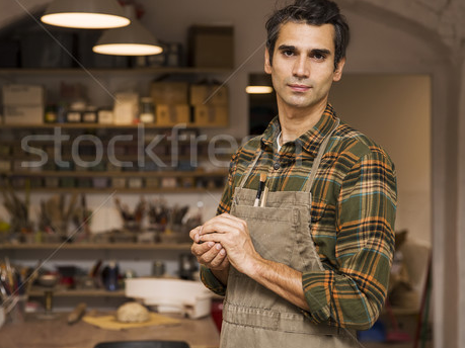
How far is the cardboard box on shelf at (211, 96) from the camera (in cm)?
567.2
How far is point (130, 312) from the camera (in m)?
3.91
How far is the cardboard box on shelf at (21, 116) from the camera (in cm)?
575.0
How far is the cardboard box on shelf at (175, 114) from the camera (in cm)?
567.2
